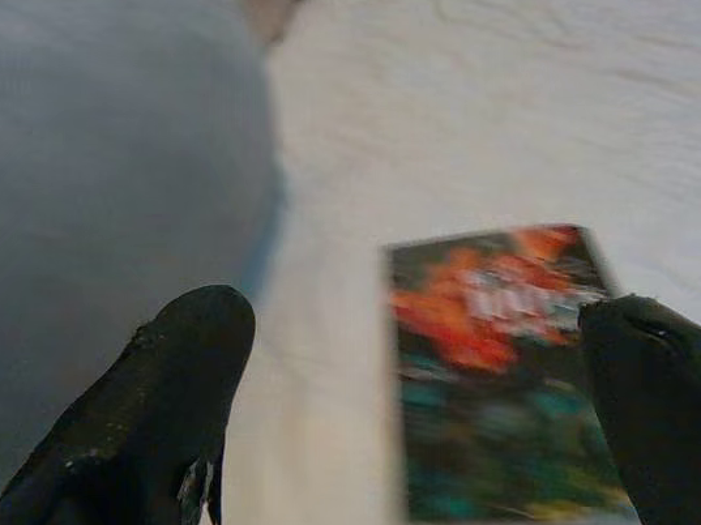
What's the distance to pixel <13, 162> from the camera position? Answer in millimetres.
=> roughly 206mm
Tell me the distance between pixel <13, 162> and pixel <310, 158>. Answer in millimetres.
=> roughly 339mm
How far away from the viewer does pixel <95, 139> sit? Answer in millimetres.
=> roughly 239mm
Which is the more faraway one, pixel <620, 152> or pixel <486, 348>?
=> pixel <620, 152>
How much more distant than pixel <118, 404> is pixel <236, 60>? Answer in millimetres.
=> roughly 290mm
